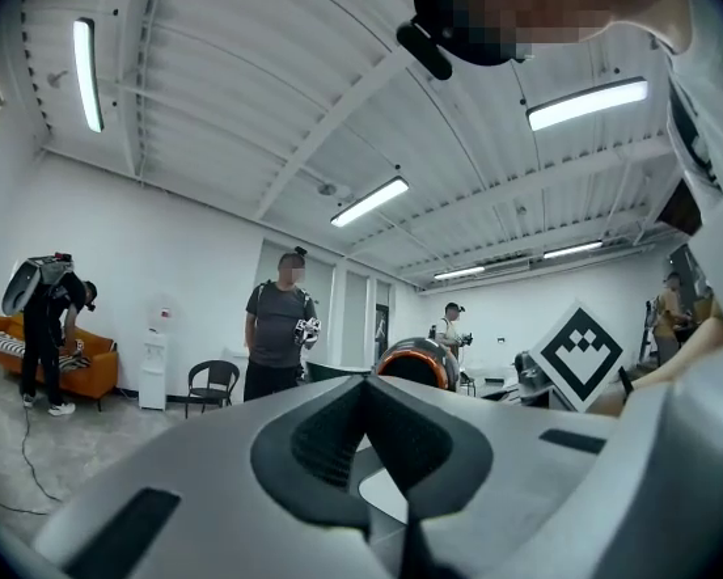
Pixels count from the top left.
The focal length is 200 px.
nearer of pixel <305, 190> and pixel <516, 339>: Pixel <305, 190>.
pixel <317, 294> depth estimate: 373cm.
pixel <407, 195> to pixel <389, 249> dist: 168cm.
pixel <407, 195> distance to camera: 242cm.
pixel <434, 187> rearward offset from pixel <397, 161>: 34cm.
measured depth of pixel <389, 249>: 405cm.
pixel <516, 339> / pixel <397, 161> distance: 465cm.
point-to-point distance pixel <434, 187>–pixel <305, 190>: 167cm.
